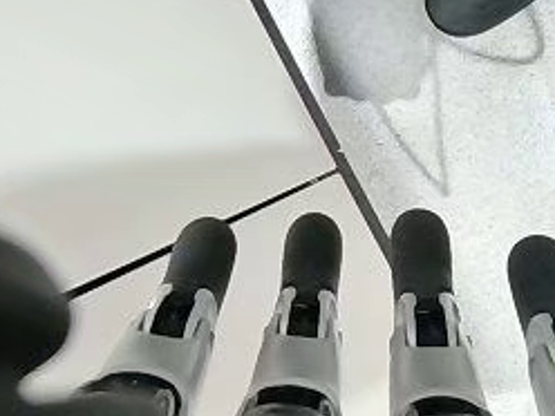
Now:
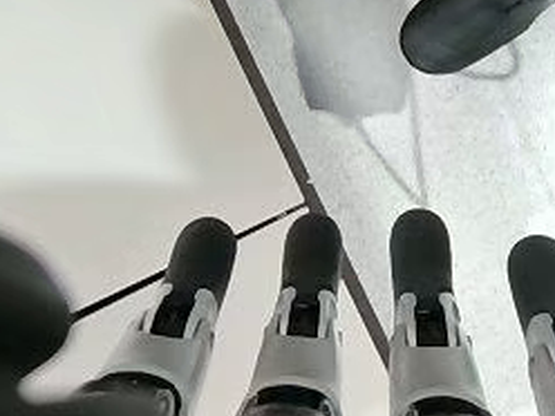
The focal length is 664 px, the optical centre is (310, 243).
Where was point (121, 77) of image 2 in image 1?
[156, 50]
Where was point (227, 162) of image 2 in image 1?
[260, 131]
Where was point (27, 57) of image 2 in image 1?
[68, 32]
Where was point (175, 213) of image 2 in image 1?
[214, 180]
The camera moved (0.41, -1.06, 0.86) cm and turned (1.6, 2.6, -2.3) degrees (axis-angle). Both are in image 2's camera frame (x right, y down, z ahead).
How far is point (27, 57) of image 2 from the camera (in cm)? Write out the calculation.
In image 1: (68, 32)
Lens distortion: small
With the camera's turn undone = (68, 32) rotated by (-1.6, -2.6, 2.3) degrees = (44, 39)
Parallax in y = 39 - 57 = -18 px
Pixels from centre = 39 - 243 = -204 px
Depth = (focal length * move down - pixels from centre * move ahead) / parallax = (664 * (-1.06) - (-204) * 0.86) / (-18) = (-703.84 - (-175.44)) / (-18) = -528.4 / (-18) = 29.4 cm
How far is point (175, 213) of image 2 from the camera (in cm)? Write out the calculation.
In image 1: (214, 180)
Lens distortion: small
With the camera's turn undone = (214, 180) rotated by (-1.6, -2.6, 2.3) degrees = (186, 194)
Parallax in y = 194 - 213 = -19 px
Pixels from centre = 194 - 243 = -49 px
Depth = (focal length * move down - pixels from centre * move ahead) / parallax = (664 * (-1.06) - (-49) * 0.86) / (-19) = (-703.84 - (-42.14)) / (-19) = -661.7 / (-19) = 34.8 cm
